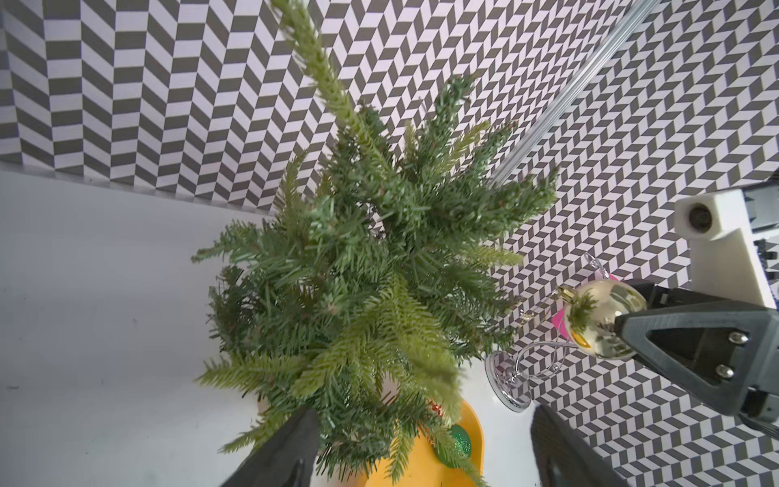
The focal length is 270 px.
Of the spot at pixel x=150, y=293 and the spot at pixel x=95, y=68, the spot at pixel x=95, y=68 is higher.
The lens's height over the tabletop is sixteen inches.
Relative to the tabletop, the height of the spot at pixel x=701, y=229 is seventeen inches.
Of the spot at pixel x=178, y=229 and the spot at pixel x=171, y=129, the spot at pixel x=178, y=229 is lower.
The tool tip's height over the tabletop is twelve inches.
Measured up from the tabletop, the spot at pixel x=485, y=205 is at fourteen inches.
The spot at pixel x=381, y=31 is fifteen inches above the tabletop.
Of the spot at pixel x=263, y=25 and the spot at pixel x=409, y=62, the spot at pixel x=409, y=62 is higher.
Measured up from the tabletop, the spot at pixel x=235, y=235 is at ten inches.
